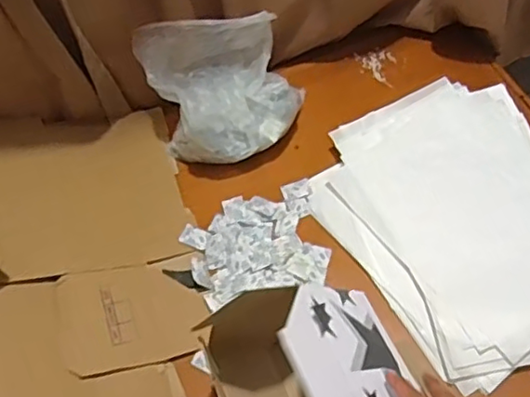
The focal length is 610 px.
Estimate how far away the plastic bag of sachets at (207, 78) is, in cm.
85.1
